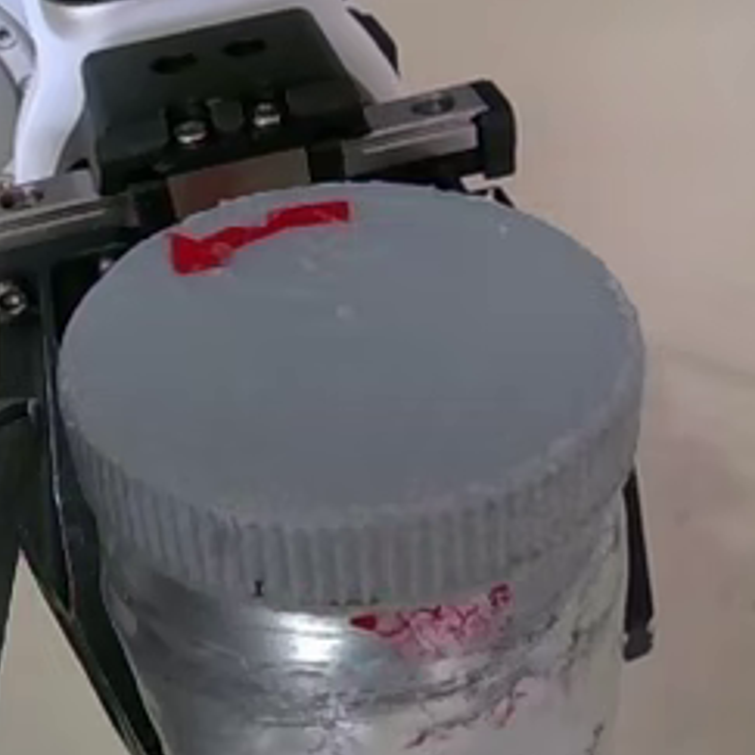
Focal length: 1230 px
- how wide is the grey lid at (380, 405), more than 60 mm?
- No.
